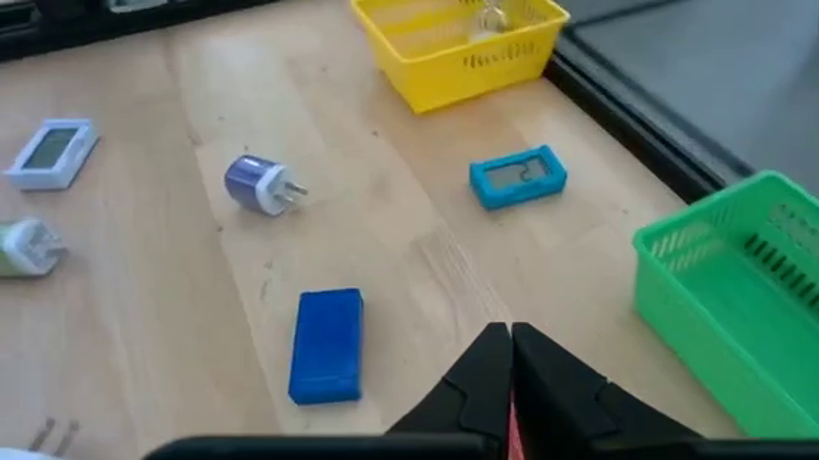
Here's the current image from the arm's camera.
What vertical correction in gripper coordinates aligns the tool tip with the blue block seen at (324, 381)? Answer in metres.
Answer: You'd move 0.085 metres down.
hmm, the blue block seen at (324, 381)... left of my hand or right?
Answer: Left, judging by the image.
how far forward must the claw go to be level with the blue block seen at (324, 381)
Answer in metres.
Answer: 0.105 metres more.
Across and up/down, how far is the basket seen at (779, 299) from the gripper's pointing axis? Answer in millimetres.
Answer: Go 181 millimetres right and 66 millimetres down.
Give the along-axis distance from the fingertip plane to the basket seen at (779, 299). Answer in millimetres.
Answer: It's 160 millimetres.
